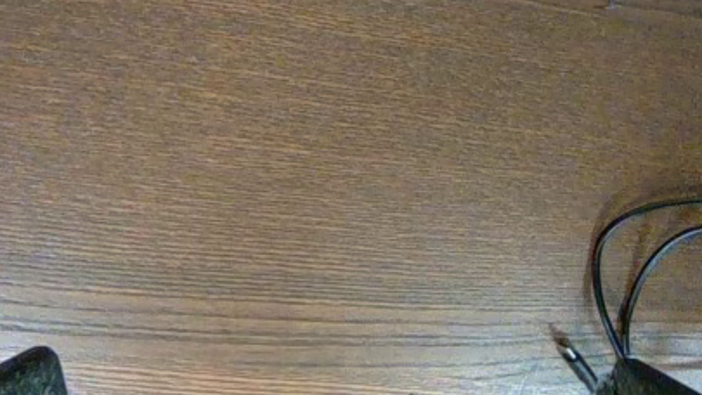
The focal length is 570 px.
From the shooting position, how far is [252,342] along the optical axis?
248 millimetres

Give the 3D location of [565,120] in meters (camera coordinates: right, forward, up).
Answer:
(0.095, 0.247, 0.034)

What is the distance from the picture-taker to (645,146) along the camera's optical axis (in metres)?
0.253

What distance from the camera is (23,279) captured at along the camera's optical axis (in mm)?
234

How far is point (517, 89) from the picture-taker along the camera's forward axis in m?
0.243

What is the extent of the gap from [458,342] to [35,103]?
20.7 centimetres

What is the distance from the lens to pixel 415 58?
0.775ft

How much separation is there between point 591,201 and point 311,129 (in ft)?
0.429

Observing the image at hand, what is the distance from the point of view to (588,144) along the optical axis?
0.821ft

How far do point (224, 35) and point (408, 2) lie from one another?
0.077 m

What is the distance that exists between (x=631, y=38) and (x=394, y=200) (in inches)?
4.96

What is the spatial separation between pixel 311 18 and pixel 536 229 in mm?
135

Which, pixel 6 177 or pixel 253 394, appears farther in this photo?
pixel 253 394

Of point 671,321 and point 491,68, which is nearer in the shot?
point 491,68

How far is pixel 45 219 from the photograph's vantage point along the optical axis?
0.757ft

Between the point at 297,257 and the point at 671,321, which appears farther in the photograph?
the point at 671,321

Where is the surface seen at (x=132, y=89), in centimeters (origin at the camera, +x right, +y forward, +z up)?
(-8.9, 22.6, 4.4)

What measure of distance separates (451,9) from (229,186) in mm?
119

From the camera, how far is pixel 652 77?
9.78 inches

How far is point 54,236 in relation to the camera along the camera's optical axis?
0.761 ft

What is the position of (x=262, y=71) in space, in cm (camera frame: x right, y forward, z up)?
(-3.6, 23.0, 5.2)
